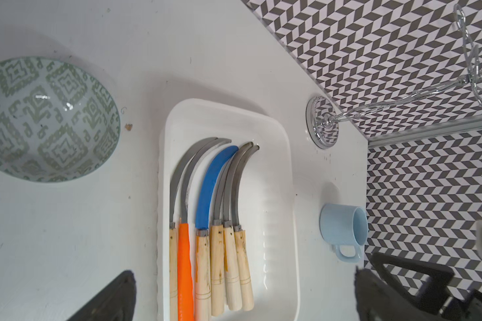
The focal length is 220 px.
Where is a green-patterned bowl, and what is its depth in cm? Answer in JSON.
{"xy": [39, 120], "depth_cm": 25.2}
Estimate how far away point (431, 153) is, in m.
0.732
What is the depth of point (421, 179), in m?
0.731
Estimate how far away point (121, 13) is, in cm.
34.3
